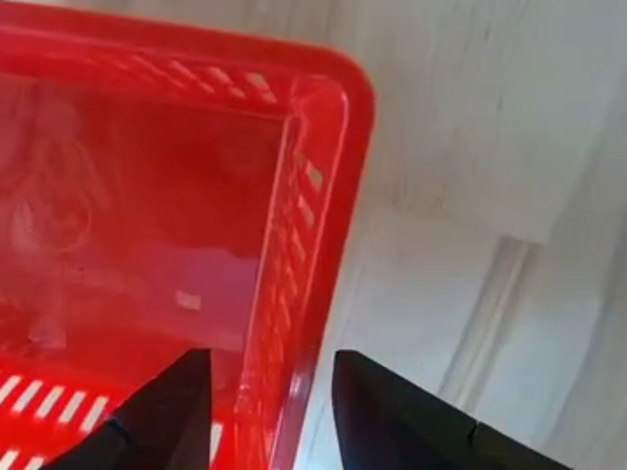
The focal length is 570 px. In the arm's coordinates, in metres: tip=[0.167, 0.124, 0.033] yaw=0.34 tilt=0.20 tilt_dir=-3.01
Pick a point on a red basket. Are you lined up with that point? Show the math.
Red basket: at (11, 196)
Spot straight below the gripper: (305, 288)
Offset right in the picture ≈ -0.088 m
Offset up in the picture ≈ 0.025 m
Picture right, in the arm's axes = (cos(yaw), sin(yaw)) = (cos(0.34), sin(0.34)) = (0.943, 0.333)
Picture up, in the arm's axes = (-sin(yaw), cos(yaw)) = (-0.333, 0.943)
Move = offset right × picture right + offset up × picture up = -0.088 × (0.943, 0.333) + 0.025 × (-0.333, 0.943) = (-0.091, -0.006) m
New position = tip + move = (0.167, 0.124) + (-0.091, -0.006) = (0.076, 0.118) m
Distance to move = √((-0.091)² + (-0.006)²) = 0.091 m
Lined up (within 0.02 m)? 0.091 ≥ 0.02, so no
